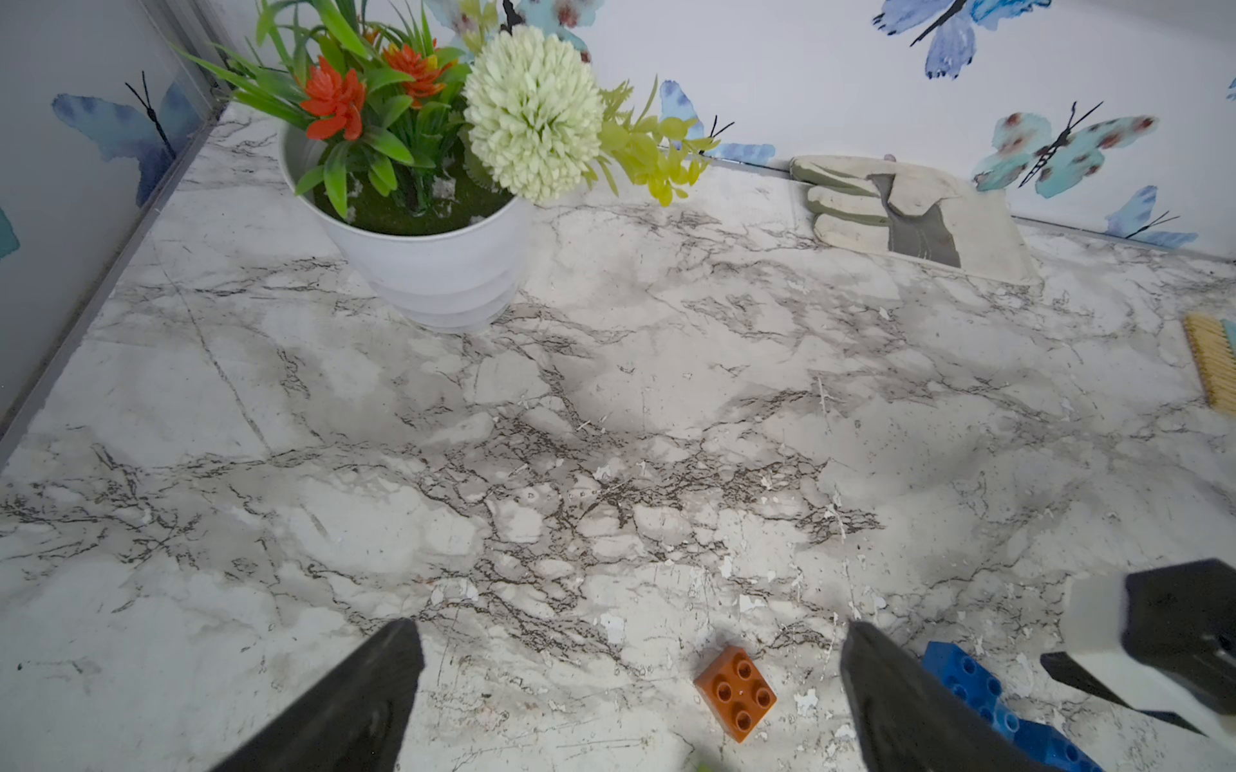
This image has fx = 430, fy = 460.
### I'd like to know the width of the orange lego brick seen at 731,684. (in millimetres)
33

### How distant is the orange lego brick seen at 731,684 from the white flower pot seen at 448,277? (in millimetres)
265

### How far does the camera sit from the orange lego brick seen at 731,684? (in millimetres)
242

